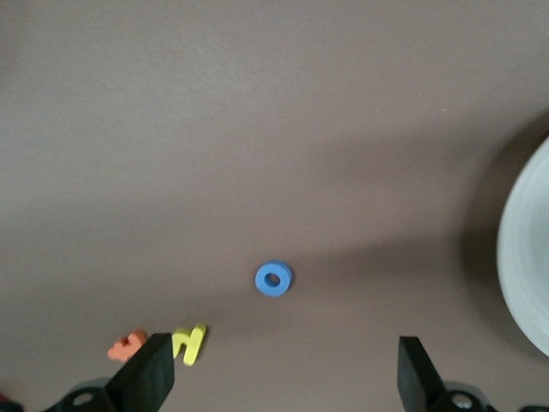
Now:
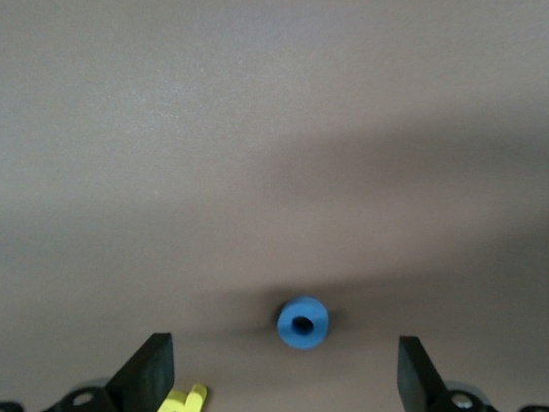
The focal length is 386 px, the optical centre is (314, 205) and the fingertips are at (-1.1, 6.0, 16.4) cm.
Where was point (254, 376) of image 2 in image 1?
[239, 317]
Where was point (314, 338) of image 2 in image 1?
[281, 288]
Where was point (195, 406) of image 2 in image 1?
[197, 339]
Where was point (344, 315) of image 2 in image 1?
[304, 272]
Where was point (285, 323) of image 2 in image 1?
[260, 277]
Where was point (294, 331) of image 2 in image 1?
[266, 283]
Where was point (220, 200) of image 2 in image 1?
[216, 192]
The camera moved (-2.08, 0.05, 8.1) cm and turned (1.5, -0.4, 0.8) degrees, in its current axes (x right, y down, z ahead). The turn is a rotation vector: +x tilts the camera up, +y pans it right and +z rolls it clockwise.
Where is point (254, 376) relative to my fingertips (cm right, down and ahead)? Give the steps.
Match in image 1: (239, 317)
Lens distortion: small
Corrected for the turn = (239, 317) rotated by (-1.5, 0.4, -0.8) degrees = (243, 329)
Shift in y = 329 − 376 = -47 px
Pixels from centre = 329 − 205 = 124 px
Depth = (focal length × move down − pixels from centre × move ahead) / shift = (386 × 0.05 − 124 × 8.1) / (-47) = (19.3 − 1004.4) / (-47) = -985.1 / (-47) = 21.0 cm
Right of the camera ≈ -3.3 cm
Down from the camera ≈ 9.4 cm
From the fingertips = (right, down, depth) − fingertips = (-3.3, 9.4, 21.0) − (-1.1, 6.0, 16.4) = (-2.2, 3.4, 4.6) cm
Between the fingers? no
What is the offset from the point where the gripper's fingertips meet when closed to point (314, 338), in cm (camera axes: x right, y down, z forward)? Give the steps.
Match in image 1: (281, 288)
Lens distortion: small
Corrected for the turn = (281, 288) rotated by (-1.5, 0.4, -0.8) degrees = (285, 299)
Shift in y = 299 − 338 = -39 px
Pixels from centre = 299 − 205 = 94 px
Depth = (focal length × move down − pixels from centre × move ahead) / shift = (386 × 0.05 − 94 × 8.1) / (-39) = (19.3 − 761.4) / (-39) = -742.1 / (-39) = 19.0 cm
Right of the camera = (x − centre x) × depth / focal length = (314 − 314) × 19.0 / 386 = 0.0 cm
Down from the camera = (y − centre y) × depth / focal length = (338 − 205) × 19.0 / 386 = 6.5 cm
From the fingertips = (right, down, depth) − fingertips = (0.0, 6.5, 19.0) − (-1.1, 6.0, 16.4) = (1.1, 0.5, 2.6) cm
Between the fingers? no
